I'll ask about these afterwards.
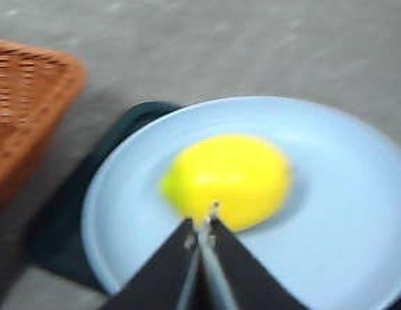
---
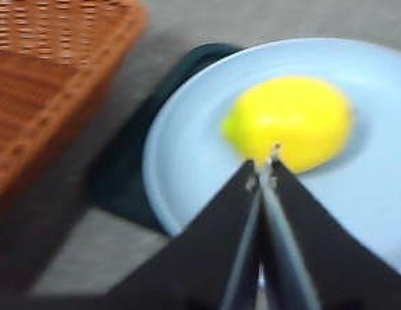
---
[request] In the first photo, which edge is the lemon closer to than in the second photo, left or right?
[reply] left
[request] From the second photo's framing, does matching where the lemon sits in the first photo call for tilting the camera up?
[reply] yes
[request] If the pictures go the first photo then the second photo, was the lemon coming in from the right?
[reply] no
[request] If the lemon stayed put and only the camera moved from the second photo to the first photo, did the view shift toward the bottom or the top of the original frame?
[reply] the top
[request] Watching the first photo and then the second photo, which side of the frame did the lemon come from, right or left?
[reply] left
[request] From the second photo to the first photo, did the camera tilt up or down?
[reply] up
